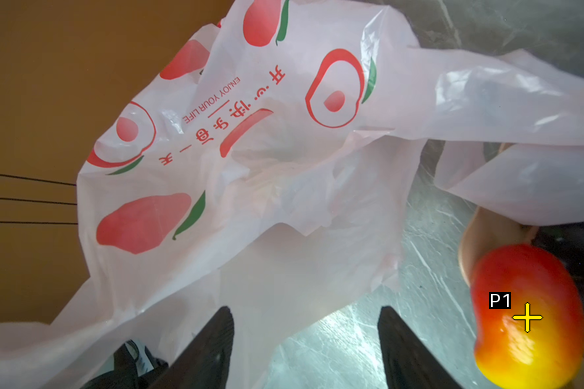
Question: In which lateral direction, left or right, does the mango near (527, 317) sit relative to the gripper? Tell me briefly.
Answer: Right, that's it.

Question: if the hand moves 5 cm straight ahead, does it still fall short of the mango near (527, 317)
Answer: nope

